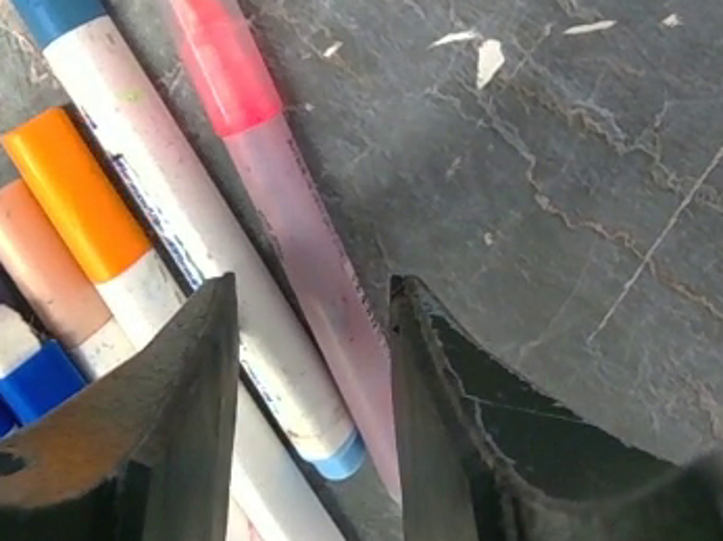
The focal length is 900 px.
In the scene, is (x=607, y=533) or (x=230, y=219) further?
(x=230, y=219)

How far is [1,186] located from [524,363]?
0.333 ft

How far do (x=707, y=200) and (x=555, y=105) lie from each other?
1.26 inches

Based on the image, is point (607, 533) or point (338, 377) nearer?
point (607, 533)

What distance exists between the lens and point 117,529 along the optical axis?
6.3 centimetres

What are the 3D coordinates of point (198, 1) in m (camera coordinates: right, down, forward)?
(-0.026, -0.044, 0.142)

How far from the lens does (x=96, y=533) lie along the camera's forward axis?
5.7cm

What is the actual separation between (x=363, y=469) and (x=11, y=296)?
74 mm

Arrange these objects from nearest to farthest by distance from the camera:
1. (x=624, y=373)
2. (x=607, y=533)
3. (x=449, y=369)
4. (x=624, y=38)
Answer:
(x=607, y=533) < (x=449, y=369) < (x=624, y=38) < (x=624, y=373)

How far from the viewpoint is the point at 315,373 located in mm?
170

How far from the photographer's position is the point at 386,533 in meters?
0.185

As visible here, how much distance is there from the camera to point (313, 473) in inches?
7.12

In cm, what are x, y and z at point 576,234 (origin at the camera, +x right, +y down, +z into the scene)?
(3.8, -0.7, 16.1)

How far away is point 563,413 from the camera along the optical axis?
0.304 feet

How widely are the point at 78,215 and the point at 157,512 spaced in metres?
0.088

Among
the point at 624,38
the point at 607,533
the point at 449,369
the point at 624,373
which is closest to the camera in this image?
the point at 607,533

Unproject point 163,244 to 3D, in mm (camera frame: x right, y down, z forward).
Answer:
(-36, -5, 162)

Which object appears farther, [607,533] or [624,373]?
[624,373]

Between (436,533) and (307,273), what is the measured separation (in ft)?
0.256

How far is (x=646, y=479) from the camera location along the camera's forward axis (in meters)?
0.071

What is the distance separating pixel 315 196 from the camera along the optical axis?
159 mm

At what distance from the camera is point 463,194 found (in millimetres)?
159

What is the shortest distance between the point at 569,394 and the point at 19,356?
0.325ft
